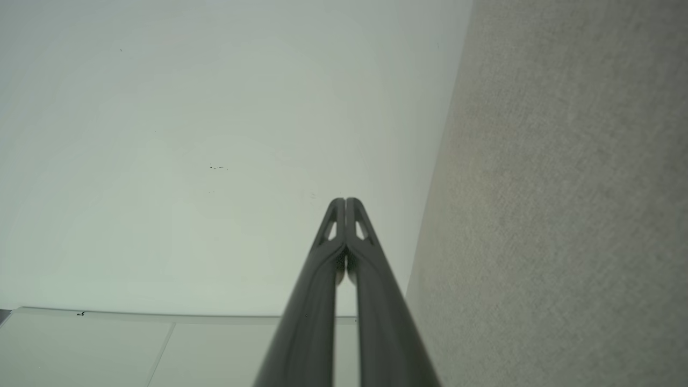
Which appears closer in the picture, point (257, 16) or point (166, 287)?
point (257, 16)

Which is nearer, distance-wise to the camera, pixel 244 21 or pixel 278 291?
pixel 244 21

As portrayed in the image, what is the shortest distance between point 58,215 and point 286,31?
0.924 metres

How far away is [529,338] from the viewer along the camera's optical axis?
0.192 meters

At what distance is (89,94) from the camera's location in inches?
23.18

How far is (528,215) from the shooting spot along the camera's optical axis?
19.5 centimetres

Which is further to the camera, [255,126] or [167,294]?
[167,294]

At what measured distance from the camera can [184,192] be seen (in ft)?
2.425

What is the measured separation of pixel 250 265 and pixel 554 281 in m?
0.896

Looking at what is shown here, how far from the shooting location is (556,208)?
169 millimetres

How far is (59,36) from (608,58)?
2.880ft

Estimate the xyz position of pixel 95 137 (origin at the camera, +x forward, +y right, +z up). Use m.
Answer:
(0.651, -0.636, 0.136)

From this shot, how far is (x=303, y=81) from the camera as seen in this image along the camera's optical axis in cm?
56.5

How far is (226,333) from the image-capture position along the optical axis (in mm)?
956

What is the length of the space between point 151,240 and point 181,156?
1.226ft

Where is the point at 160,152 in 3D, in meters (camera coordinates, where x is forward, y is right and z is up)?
(0.671, -0.471, 0.098)

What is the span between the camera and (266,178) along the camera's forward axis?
0.711 m

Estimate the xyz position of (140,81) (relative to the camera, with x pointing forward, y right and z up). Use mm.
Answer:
(572, -454, 244)

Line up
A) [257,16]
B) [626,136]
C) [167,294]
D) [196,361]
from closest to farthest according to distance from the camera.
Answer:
[626,136] → [257,16] → [196,361] → [167,294]

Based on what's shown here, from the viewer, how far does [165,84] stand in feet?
1.890

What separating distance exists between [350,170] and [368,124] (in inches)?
5.20

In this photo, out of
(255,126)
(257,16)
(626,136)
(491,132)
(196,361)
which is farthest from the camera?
(196,361)

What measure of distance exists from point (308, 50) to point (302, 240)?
21.48 inches
